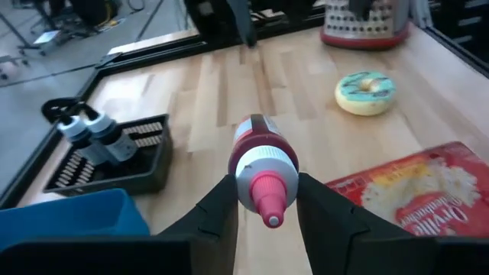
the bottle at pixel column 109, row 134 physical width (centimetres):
4
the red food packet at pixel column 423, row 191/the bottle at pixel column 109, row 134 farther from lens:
bottle
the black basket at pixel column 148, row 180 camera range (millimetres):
305
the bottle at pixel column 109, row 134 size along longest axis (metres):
0.10
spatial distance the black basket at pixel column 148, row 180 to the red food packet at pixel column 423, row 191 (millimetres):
304
